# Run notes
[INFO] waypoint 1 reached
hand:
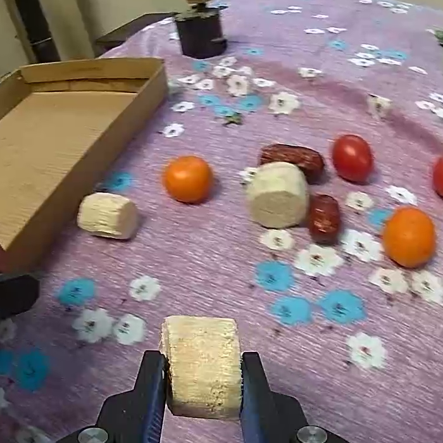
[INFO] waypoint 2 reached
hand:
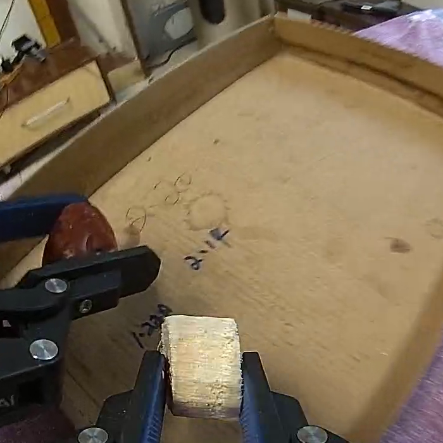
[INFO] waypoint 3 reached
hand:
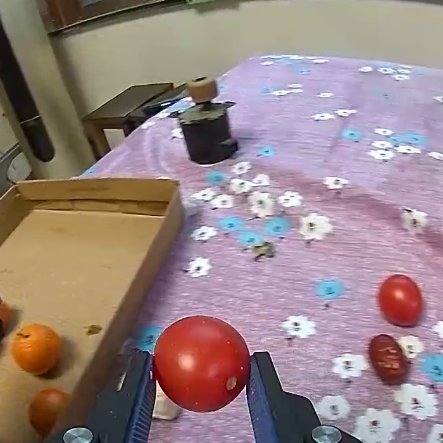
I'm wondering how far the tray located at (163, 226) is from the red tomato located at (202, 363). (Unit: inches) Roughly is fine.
about 8 inches
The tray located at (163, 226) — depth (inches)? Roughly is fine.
about 12 inches
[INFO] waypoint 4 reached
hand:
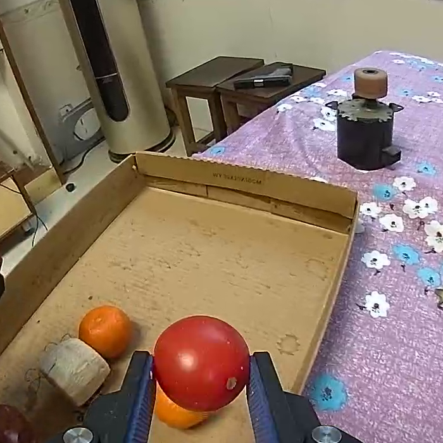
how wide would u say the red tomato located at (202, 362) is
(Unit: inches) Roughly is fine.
about 1 inch
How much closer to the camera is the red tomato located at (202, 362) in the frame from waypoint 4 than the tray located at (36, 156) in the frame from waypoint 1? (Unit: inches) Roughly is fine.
9 inches
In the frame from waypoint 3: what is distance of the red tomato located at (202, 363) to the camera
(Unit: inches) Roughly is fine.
about 4 inches
